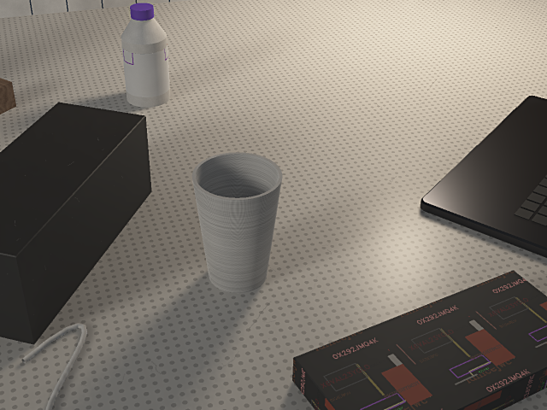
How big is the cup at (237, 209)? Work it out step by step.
Physical size ≈ 13.1 cm
Edges: (237, 152), (237, 292)
Size in pixels = 292 - 152 = 140 px
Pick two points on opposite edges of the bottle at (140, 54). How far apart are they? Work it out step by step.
Physical size ≈ 5.7 cm
Edges: (123, 56), (166, 53)
Size in pixels = √((166 - 123)² + (56 - 53)²) = 43 px
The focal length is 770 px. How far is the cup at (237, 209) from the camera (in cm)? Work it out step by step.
Depth = focal length × physical size / size in pixels = 770 × 13.1 / 140 = 72.0 cm
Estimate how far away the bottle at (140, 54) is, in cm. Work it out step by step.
Depth = focal length × physical size / size in pixels = 770 × 5.7 / 43 = 102.1 cm
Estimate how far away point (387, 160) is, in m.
0.94
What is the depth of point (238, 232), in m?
0.68
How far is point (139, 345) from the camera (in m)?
0.67
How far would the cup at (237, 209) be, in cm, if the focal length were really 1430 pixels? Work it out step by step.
Depth = focal length × physical size / size in pixels = 1430 × 13.1 / 140 = 133.8 cm
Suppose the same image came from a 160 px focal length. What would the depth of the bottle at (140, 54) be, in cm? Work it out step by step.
Depth = focal length × physical size / size in pixels = 160 × 5.7 / 43 = 21.2 cm
